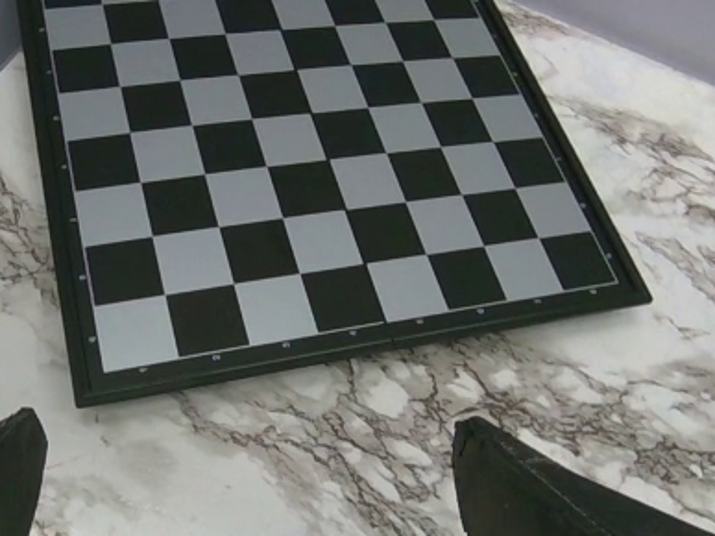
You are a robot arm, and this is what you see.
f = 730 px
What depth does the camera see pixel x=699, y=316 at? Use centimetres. 45.5 centimetres
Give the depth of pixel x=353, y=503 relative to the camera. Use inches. 13.5 inches
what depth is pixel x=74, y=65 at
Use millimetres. 424 millimetres
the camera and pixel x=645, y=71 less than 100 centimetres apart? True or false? True
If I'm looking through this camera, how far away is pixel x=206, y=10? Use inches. 18.6 inches
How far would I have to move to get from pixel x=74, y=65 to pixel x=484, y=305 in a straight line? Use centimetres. 27.4 centimetres
